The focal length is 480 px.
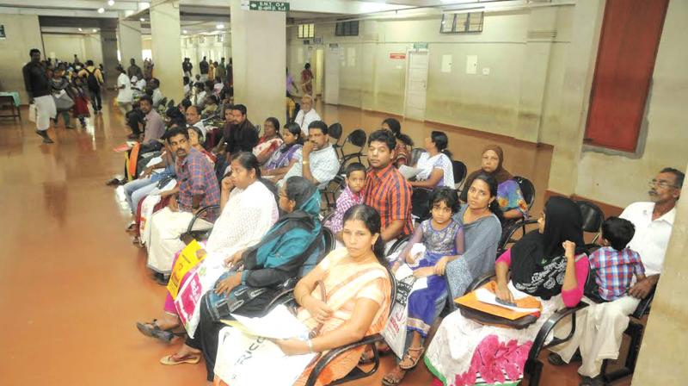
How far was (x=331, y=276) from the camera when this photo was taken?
2287 mm

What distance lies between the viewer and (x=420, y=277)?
107 inches

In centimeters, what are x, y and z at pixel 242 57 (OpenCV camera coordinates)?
(-166, -222, 785)

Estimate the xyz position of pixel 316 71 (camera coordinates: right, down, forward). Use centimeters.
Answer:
(-105, -454, 1798)

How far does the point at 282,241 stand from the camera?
259 cm

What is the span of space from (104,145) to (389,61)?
8.14m

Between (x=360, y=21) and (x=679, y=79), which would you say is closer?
(x=679, y=79)

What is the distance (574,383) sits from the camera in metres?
2.71

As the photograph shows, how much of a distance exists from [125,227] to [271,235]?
9.95 ft

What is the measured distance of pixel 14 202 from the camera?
18.7ft

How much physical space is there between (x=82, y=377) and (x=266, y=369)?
4.49ft

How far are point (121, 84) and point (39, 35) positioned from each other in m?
4.91

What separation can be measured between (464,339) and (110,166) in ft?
22.5

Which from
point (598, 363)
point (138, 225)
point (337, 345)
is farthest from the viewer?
point (138, 225)

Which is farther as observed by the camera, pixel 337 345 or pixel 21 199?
pixel 21 199

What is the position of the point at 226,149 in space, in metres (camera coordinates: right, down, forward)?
(-1.45, -0.54, 5.93)

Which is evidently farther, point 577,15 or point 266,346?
point 577,15

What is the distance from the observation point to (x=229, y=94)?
31.5ft

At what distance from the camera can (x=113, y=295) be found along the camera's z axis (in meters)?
3.59

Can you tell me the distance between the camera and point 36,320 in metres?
3.23

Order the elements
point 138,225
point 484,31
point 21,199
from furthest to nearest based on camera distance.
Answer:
point 484,31, point 21,199, point 138,225

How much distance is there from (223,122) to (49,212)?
8.93 feet

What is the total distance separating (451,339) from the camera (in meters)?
2.32
